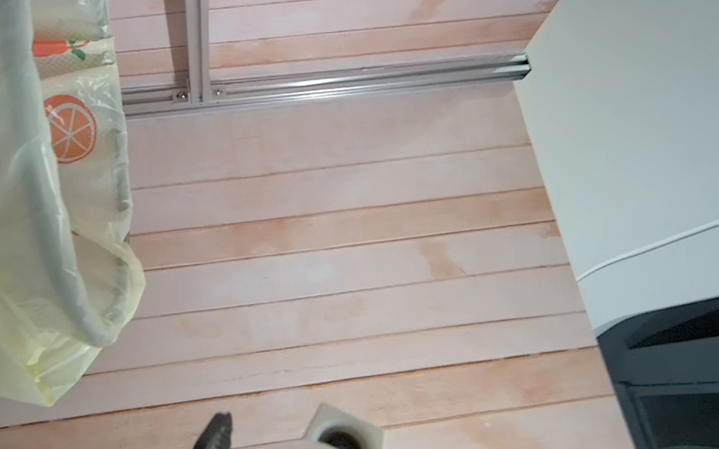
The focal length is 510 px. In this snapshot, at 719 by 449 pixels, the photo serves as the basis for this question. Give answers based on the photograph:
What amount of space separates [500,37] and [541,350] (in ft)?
1.556

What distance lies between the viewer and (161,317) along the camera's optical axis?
721 millimetres

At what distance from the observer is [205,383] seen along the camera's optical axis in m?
0.718

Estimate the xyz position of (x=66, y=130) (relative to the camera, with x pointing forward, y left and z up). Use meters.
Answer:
(0.359, 0.231, 0.069)

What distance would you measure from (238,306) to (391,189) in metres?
0.310

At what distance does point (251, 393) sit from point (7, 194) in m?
0.630

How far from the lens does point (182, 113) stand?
2.665ft

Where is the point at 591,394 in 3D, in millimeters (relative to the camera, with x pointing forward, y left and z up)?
(886, -317, -230)

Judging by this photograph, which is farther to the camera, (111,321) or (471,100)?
(471,100)

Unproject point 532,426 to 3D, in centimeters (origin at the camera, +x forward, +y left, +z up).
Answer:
(84.5, -22.8, -26.8)

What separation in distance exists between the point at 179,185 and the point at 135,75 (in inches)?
7.11

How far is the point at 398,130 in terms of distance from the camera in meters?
0.920

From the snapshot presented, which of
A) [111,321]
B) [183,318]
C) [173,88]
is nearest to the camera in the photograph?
[111,321]

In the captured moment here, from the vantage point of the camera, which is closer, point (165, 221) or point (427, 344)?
point (165, 221)

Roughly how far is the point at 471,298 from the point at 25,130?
0.783 meters

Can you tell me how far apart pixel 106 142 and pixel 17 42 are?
0.811 feet

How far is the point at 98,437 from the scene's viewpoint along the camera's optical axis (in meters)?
0.653

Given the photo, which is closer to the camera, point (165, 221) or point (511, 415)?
point (165, 221)

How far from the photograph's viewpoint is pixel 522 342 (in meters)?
0.878

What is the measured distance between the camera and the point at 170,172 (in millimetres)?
782

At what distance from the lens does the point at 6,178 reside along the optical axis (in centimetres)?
15.1

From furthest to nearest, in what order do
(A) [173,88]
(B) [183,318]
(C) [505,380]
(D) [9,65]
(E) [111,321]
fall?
(C) [505,380], (A) [173,88], (B) [183,318], (E) [111,321], (D) [9,65]

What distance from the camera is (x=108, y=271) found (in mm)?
325
